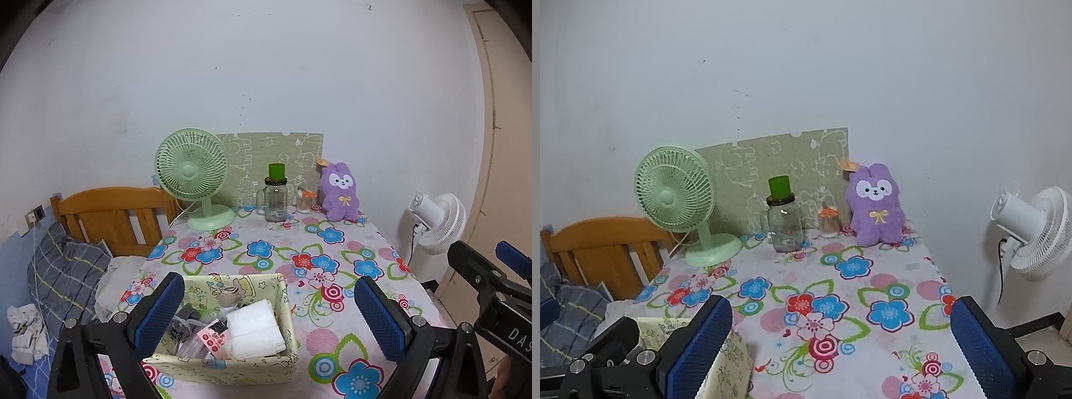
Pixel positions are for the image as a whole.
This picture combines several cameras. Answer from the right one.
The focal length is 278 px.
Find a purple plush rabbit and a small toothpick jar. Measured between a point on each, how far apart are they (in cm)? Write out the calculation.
Purple plush rabbit: pixel (876, 204), depth ≈ 68.5 cm
Small toothpick jar: pixel (828, 224), depth ≈ 74.6 cm
Gap across the image ≈ 13.1 cm
Depth gap = 74.6 - 68.5 = 6.1 cm
Total distance = √(gap across the image² + depth gap²) = √(13.1² + 6.1²) = 14.5 cm
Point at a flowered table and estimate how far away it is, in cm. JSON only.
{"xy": [868, 362], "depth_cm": 36.2}
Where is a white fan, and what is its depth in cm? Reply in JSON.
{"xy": [1037, 232], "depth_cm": 63.9}
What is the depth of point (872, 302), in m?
0.489
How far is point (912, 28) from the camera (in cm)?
61.8
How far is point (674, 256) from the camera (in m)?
0.731
